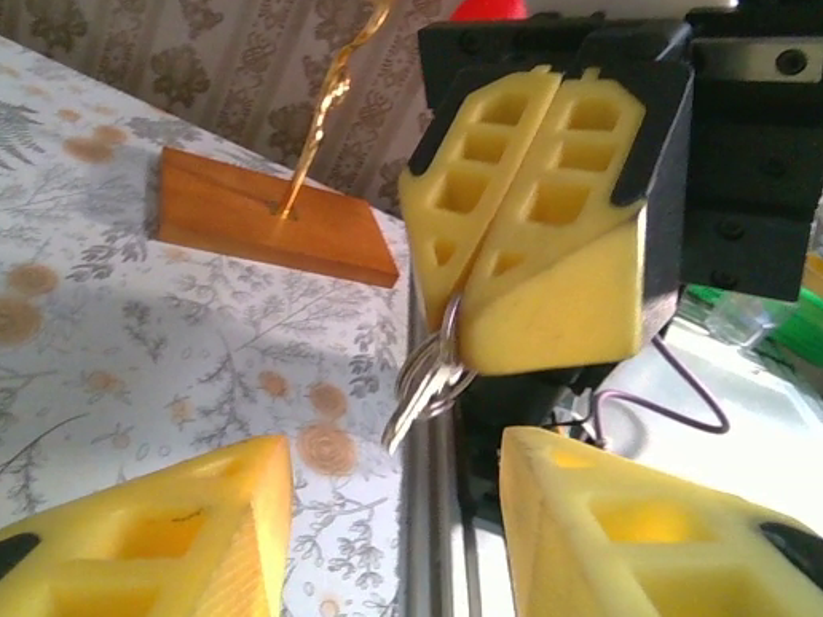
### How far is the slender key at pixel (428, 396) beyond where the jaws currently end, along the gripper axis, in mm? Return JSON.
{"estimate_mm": 22}

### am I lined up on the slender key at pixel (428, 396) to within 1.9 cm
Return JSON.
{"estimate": true}

